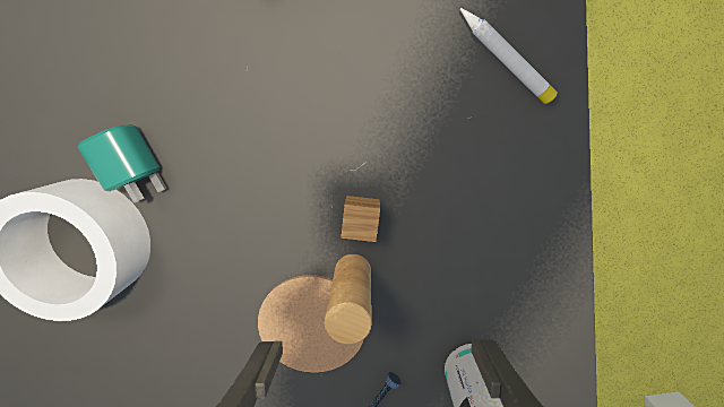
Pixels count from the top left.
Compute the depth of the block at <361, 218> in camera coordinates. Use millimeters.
The camera is 301 millimeters from the block at <361, 218>.
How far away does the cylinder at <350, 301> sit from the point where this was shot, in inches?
That's 10 inches.
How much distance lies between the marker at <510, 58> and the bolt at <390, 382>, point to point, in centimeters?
I'd say 29 centimeters.
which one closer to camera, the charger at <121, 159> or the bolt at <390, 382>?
It's the charger.
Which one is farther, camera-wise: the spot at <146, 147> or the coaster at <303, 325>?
Farther: the coaster at <303, 325>
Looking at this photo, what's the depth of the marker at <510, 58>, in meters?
Around 0.28 meters.
